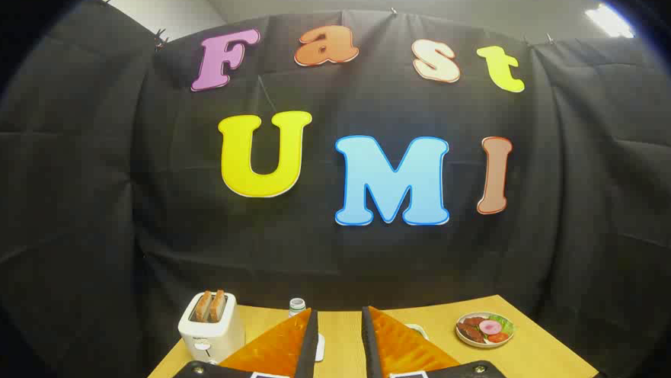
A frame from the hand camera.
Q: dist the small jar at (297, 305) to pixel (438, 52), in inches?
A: 40.1 inches
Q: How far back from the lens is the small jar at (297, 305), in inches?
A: Estimated at 21.1 inches.
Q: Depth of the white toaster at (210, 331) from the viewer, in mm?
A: Its depth is about 392 millimeters.
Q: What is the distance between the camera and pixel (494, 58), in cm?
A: That's 72.2 centimeters.
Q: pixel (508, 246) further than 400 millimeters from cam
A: yes
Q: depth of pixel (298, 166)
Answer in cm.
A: Around 74.2 centimeters.
